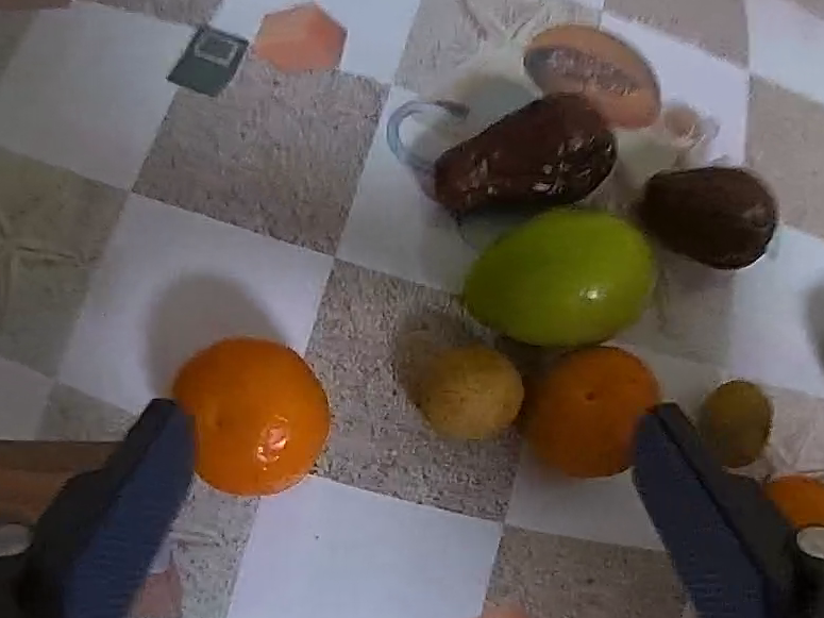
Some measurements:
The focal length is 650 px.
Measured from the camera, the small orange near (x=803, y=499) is 0.155 meters away.
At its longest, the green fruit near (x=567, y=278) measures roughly 0.052 meters.
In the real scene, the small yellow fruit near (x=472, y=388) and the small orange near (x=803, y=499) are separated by 0.108 meters, point to point.
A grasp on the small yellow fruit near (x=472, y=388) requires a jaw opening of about 0.026 meters.
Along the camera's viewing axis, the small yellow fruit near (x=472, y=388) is 0.161 meters out.
